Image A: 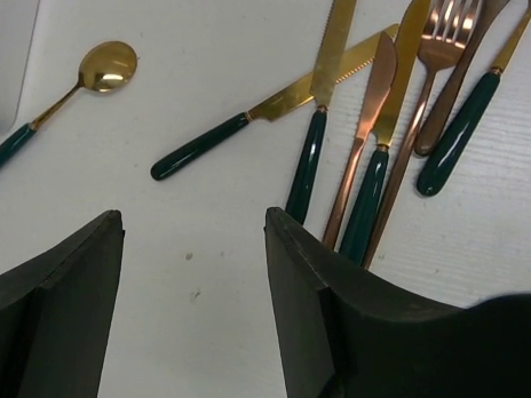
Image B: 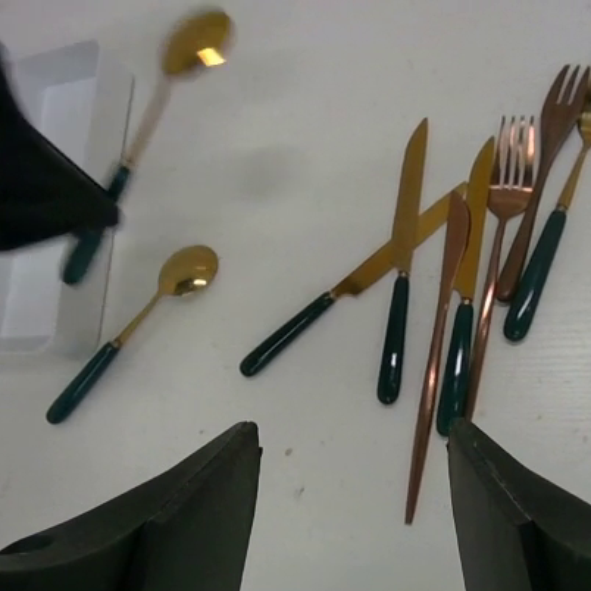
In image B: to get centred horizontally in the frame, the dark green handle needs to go right.
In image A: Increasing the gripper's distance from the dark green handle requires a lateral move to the left.
